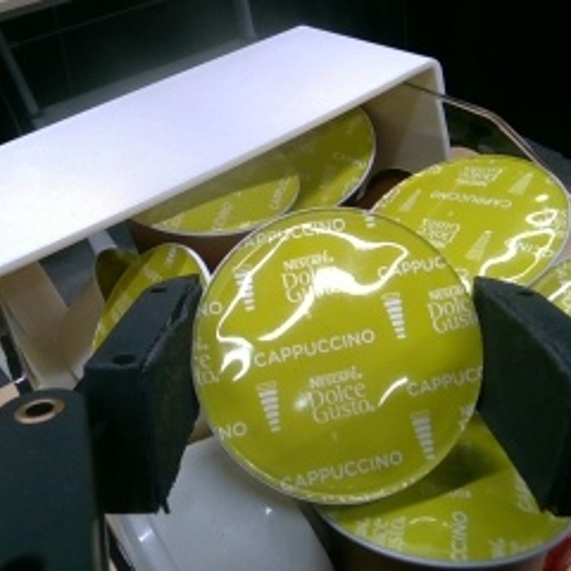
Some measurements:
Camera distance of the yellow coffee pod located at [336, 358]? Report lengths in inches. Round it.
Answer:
3
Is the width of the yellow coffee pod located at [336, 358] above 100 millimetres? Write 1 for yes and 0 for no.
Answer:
0
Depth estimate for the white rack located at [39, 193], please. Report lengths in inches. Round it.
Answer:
5
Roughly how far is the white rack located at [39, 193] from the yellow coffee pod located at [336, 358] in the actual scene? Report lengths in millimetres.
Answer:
88
